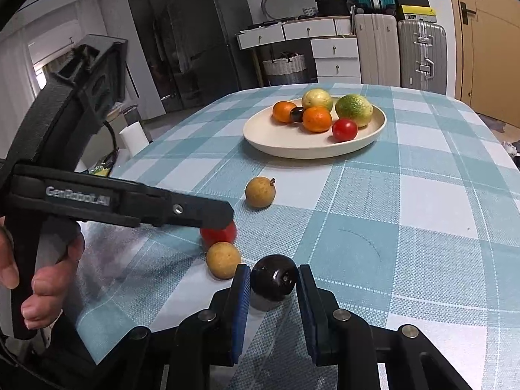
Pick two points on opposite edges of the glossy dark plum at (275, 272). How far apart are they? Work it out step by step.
True size: about 2.6 cm
Endpoints: (263, 297), (284, 255)
Size in the image = sqrt((284 - 263)^2 + (297 - 255)^2) = 47 px
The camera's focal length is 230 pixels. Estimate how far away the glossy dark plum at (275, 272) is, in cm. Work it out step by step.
Distance = focal length * true size / size in the image = 230 * 2.6 / 47 = 12.7 cm
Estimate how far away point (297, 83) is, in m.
1.902
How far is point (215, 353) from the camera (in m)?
0.063
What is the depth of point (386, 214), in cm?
18.0
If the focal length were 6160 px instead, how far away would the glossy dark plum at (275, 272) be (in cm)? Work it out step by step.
Distance = focal length * true size / size in the image = 6160 * 2.6 / 47 = 340.8 cm
